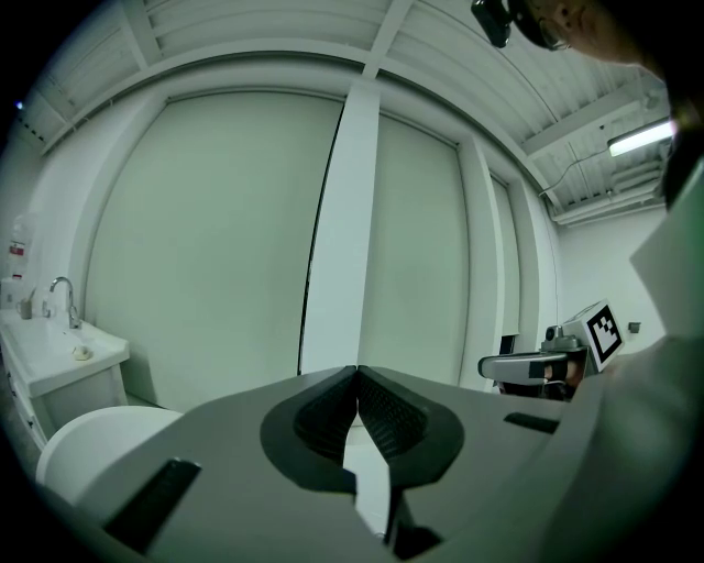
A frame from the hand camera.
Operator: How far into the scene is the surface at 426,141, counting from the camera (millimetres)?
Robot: Somewhere near 1024 millimetres.
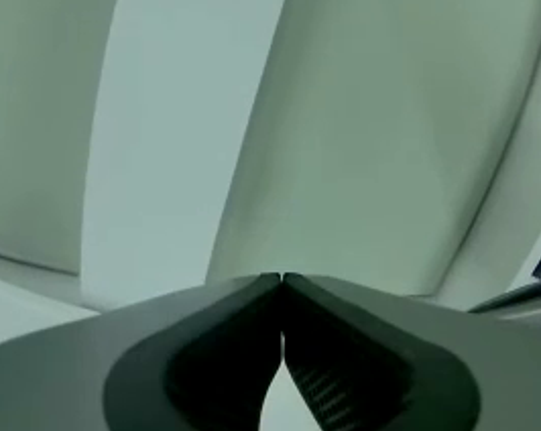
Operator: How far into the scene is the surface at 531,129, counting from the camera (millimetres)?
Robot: Somewhere near 698 millimetres.
